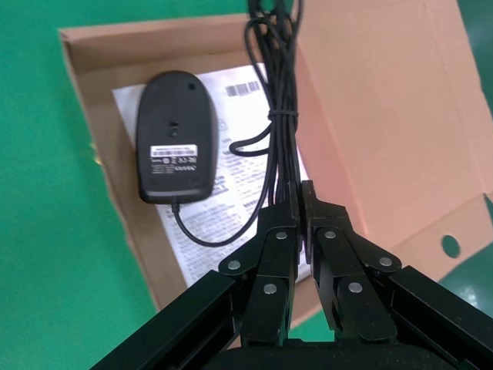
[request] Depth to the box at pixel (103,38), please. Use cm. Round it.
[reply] Around 22 centimetres.
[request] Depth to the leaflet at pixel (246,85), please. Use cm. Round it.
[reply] Around 33 centimetres.
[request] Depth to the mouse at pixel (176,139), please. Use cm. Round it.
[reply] Around 26 centimetres.
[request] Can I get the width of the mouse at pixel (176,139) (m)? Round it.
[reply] That'd be about 0.06 metres.
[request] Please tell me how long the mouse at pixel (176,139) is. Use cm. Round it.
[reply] Maybe 11 centimetres.
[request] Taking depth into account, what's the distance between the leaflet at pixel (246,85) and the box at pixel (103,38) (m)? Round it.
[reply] roughly 0.13 metres
